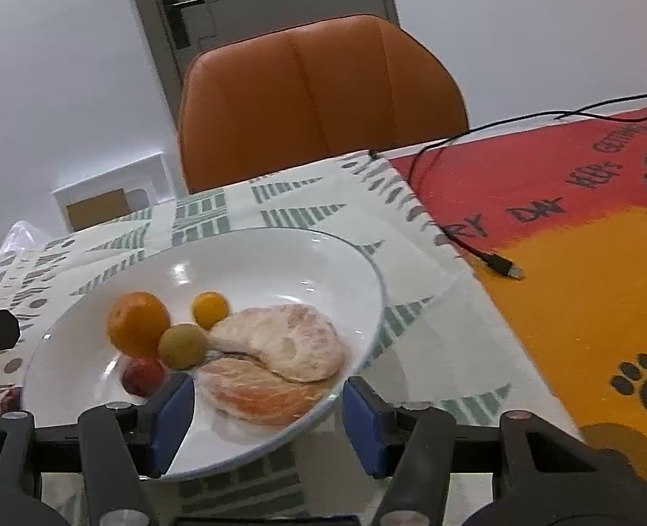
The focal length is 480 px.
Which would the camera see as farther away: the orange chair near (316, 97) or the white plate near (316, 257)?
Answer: the orange chair
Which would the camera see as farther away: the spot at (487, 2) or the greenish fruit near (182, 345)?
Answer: the spot at (487, 2)
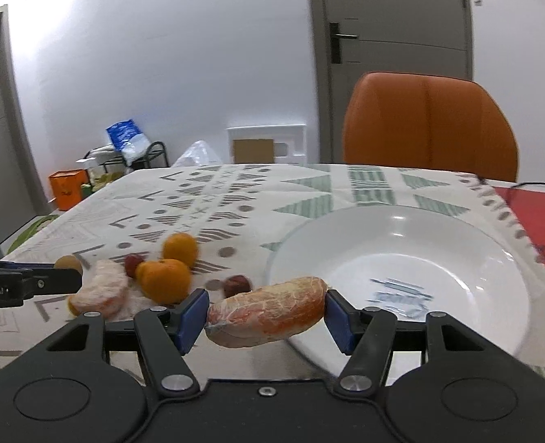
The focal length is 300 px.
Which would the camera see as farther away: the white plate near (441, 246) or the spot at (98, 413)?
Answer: the white plate near (441, 246)
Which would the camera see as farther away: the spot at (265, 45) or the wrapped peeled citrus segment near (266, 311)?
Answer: the spot at (265, 45)
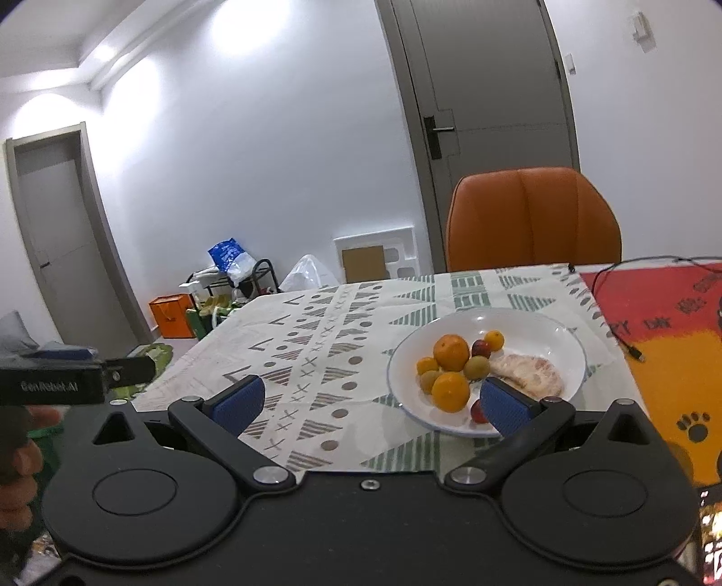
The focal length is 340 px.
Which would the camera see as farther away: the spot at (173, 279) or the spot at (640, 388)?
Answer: the spot at (173, 279)
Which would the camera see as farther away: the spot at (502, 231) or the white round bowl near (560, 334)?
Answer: the spot at (502, 231)
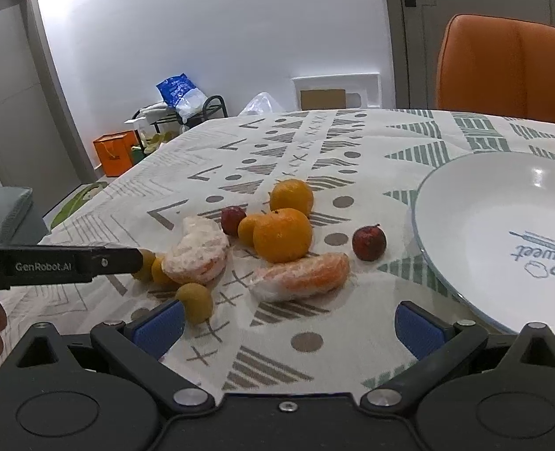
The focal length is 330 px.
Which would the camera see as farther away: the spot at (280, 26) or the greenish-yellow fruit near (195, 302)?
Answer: the spot at (280, 26)
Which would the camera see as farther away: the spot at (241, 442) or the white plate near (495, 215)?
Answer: the white plate near (495, 215)
